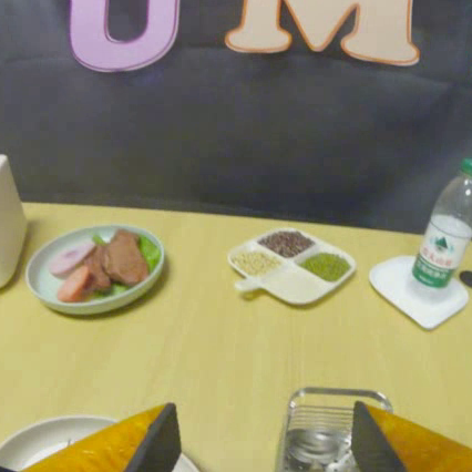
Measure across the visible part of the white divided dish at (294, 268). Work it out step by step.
True size ≈ 18.1 cm
Edge pixels: (231, 250), (346, 281)
Size in pixels = sqrt((346 - 231)^2 + (281 - 250)^2) = 119 px
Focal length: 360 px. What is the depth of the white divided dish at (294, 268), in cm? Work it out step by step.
Depth = focal length * true size / size in pixels = 360 * 18.1 / 119 = 54.8 cm
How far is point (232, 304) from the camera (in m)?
0.471
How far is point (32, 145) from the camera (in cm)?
67.4
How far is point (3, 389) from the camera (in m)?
0.300
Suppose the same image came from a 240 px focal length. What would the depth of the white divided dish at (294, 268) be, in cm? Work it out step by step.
Depth = focal length * true size / size in pixels = 240 * 18.1 / 119 = 36.5 cm
